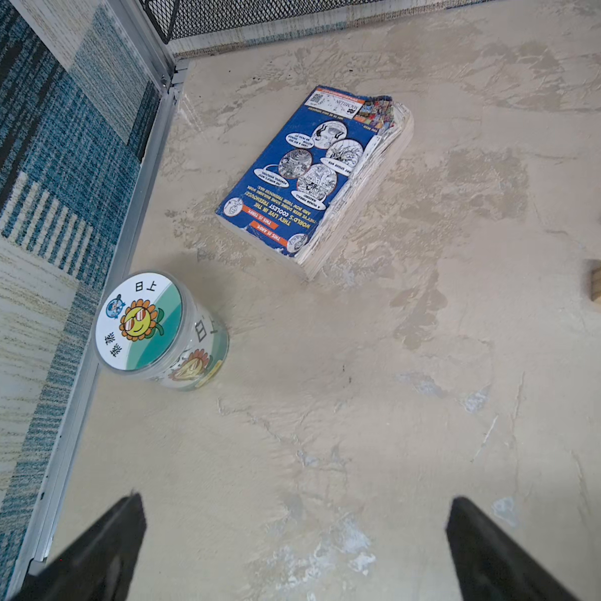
- Would rotating the camera to the right push the round labelled jar further from the centre of view?
- Yes.
- Counting the book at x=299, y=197 and the round labelled jar, how many lie further right in the image than the round labelled jar: none or one?
- One.
